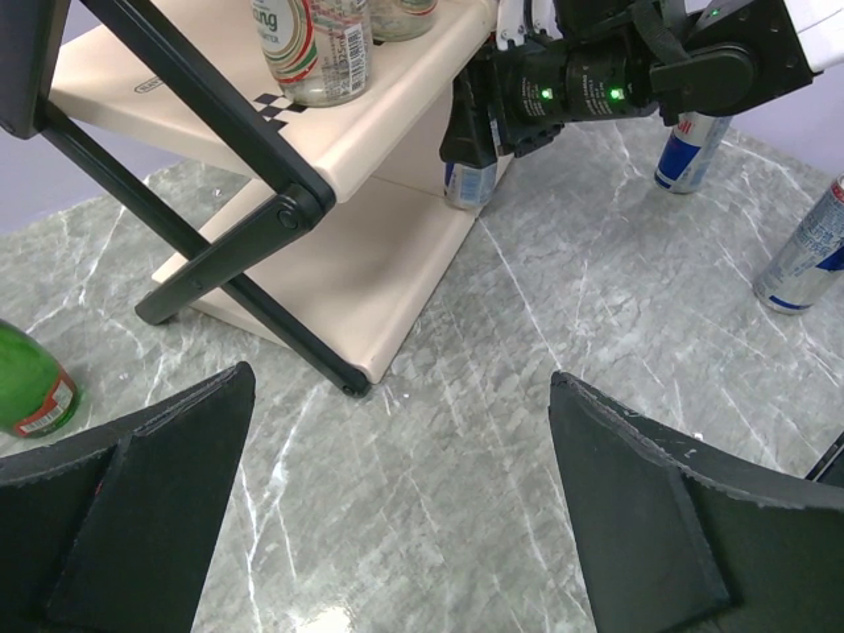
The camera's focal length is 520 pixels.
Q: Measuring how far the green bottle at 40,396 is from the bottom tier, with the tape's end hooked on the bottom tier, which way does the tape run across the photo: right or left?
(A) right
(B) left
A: (B) left
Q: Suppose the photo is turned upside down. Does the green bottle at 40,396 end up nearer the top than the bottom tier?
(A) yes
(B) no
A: (A) yes
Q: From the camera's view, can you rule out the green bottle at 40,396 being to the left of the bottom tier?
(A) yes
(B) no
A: (B) no
